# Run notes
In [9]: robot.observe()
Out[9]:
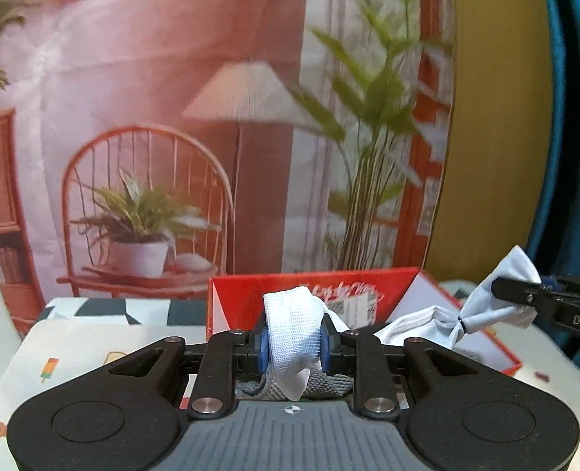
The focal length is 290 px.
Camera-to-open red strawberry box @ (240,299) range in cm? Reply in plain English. The open red strawberry box @ (240,299) lies at roughly 34.9 cm from the camera.
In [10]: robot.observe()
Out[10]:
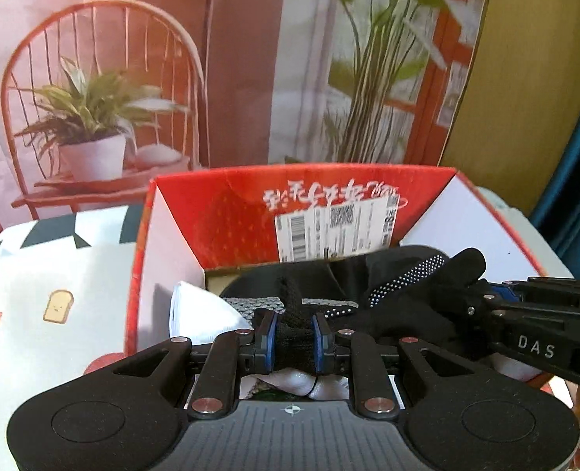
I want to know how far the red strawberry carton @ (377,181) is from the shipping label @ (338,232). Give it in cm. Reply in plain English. A string stretched from the red strawberry carton @ (377,181) to the shipping label @ (338,232) would measure 6.3 cm.
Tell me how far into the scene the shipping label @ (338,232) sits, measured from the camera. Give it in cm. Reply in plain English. The depth at the shipping label @ (338,232) is 28.5 cm.
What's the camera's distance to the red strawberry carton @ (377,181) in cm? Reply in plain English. The z-distance from the camera to the red strawberry carton @ (377,181) is 25.7 cm.
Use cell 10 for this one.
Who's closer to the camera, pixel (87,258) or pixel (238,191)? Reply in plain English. Looking at pixel (87,258) and pixel (238,191), what sits nearer the lens is pixel (238,191).
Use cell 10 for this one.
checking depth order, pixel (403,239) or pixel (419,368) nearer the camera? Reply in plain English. Weighing pixel (403,239) against pixel (419,368) for camera distance, the nearer is pixel (419,368).
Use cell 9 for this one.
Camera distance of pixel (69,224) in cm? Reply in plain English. The distance between the camera and pixel (69,224) comes out to 51.4 cm.
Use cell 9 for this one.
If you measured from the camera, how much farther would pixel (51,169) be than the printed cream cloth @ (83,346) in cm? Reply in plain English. The offset in depth of pixel (51,169) relative to the printed cream cloth @ (83,346) is 11.9 cm.
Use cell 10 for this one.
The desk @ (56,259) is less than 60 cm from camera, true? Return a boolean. true
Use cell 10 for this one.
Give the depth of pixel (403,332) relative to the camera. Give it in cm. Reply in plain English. Pixel (403,332) is at a depth of 14.3 cm.
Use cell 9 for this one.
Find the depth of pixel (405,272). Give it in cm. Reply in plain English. The estimated depth of pixel (405,272) from the camera is 39.1 cm.
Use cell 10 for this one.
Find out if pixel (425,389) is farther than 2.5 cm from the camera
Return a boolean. true
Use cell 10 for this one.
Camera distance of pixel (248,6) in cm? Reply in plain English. Pixel (248,6) sits 31.8 cm from the camera.
